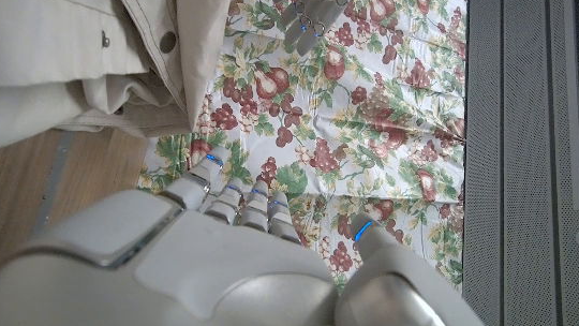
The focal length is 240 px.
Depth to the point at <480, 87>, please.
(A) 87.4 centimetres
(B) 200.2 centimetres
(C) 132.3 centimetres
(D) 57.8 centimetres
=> (C)
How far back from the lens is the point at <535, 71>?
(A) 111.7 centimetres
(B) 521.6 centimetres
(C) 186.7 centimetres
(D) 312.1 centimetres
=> (A)
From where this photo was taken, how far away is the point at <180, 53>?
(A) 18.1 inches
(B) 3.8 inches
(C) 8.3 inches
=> (C)
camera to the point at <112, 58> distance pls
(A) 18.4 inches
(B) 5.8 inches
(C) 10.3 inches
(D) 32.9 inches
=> (B)
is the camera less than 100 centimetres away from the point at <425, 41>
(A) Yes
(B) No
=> (A)
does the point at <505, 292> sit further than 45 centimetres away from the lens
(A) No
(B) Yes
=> (B)
